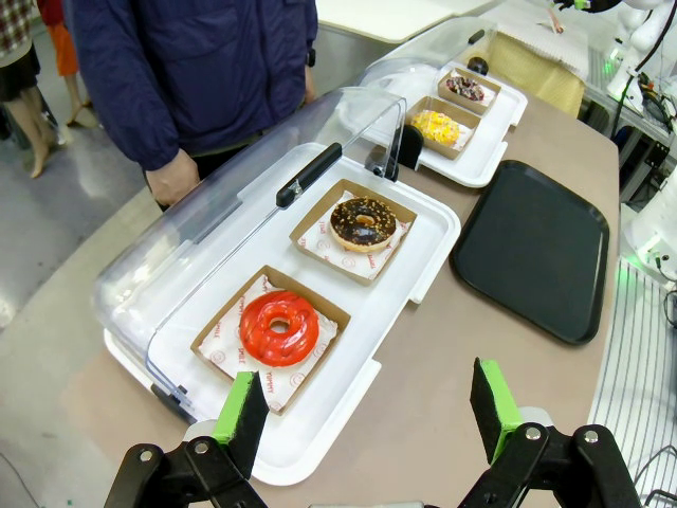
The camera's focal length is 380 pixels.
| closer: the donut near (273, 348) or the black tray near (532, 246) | the donut |
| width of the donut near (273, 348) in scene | 8.9 centimetres |
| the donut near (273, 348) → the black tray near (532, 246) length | 45.0 centimetres |
